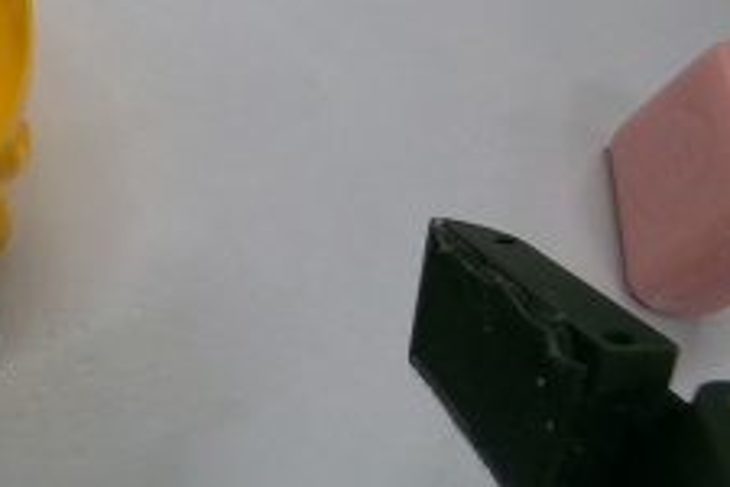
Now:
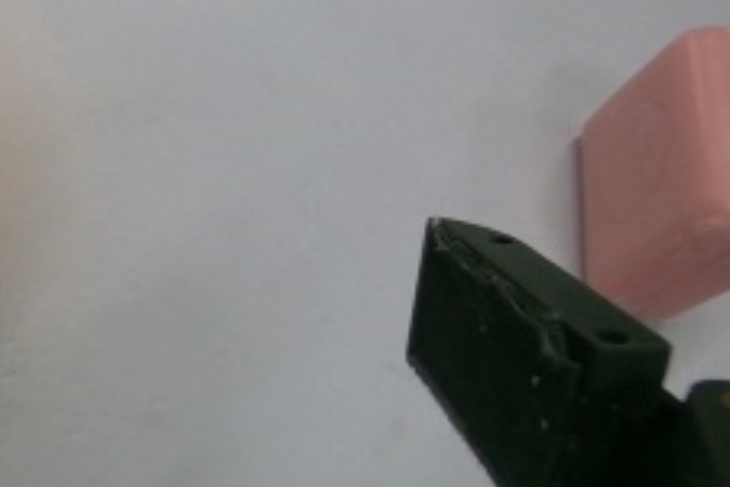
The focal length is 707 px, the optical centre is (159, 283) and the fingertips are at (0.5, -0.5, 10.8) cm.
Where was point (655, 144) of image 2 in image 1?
[694, 147]
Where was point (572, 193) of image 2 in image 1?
[606, 196]
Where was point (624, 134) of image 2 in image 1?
[659, 140]
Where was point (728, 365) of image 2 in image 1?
out of view
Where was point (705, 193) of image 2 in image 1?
out of view
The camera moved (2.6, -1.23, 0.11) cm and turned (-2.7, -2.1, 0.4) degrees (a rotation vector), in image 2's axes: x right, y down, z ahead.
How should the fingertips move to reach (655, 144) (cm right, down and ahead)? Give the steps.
In image 1: (694, 147)
Lens distortion: small
Corrected for the turn = (694, 147) rotated by (2.7, 2.1, -0.4) degrees = (741, 104)
Shift in x = 741 - 655 = 86 px
Pixels from centre = 741 - 159 = 582 px
Depth = (focal length · move right - pixels from centre · move ahead) / shift = (707 · 2.6 - 582 · 0.11) / 86 = (1838.2 - 64.02) / 86 = 1774.18 / 86 = 20.6 cm
Right of the camera ≈ 14.6 cm
Down from the camera ≈ -4.1 cm
Offset = (right, down, depth) - fingertips = (14.6, -4.1, 20.6) - (0.5, -0.5, 10.8) = (14.1, -3.6, 9.8) cm
Between the fingers? no
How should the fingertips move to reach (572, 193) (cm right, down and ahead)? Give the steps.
In image 1: (606, 196)
Lens distortion: small
Corrected for the turn = (606, 196) rotated by (2.7, 2.1, -0.4) degrees = (646, 156)
Shift in x = 646 - 572 = 74 px
Pixels from centre = 646 - 159 = 487 px
Depth = (focal length · move right - pixels from centre · move ahead) / shift = (707 · 2.6 - 487 · 0.11) / 74 = (1838.2 - 53.57) / 74 = 1784.63 / 74 = 24.1 cm
Right of the camera ≈ 14.2 cm
Down from the camera ≈ -3.1 cm
Offset = (right, down, depth) - fingertips = (14.2, -3.1, 24.1) - (0.5, -0.5, 10.8) = (13.7, -2.6, 13.3) cm
Between the fingers? no
